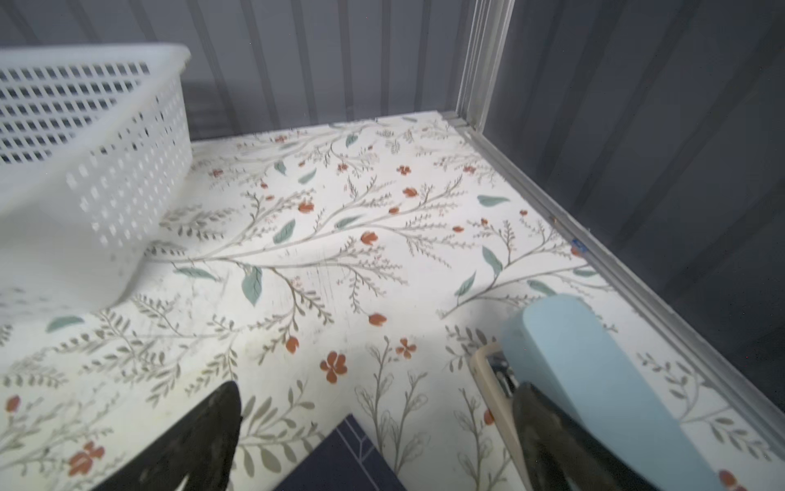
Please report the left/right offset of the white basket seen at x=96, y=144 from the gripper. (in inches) That's 6.1 inches left.
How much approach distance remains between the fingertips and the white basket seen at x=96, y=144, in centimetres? 9.2 centimetres from the fingertips.
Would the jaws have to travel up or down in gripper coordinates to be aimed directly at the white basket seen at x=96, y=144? It's up.
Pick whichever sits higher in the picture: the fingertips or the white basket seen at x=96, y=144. In the picture, the white basket seen at x=96, y=144 appears higher than the fingertips.
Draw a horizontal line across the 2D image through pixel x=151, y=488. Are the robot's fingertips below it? No.
